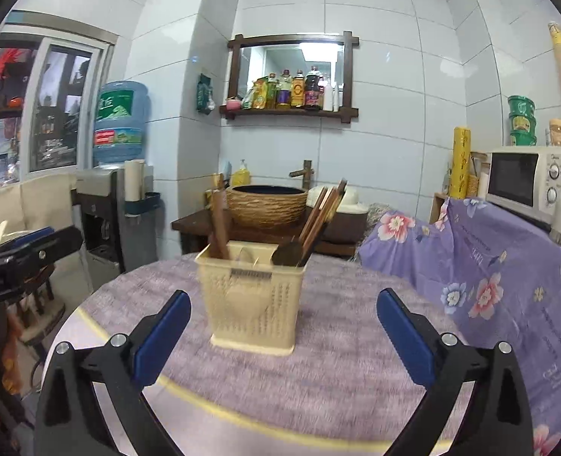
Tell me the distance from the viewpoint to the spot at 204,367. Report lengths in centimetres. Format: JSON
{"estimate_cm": 28.3}

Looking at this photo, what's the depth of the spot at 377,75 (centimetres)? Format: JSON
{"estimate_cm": 101.3}

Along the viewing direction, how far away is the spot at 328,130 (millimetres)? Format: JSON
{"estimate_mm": 1169}

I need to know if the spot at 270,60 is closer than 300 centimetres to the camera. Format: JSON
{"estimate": true}

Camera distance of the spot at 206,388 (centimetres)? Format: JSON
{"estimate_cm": 24.7}

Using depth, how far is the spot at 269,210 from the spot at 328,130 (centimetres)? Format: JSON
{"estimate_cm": 61.1}

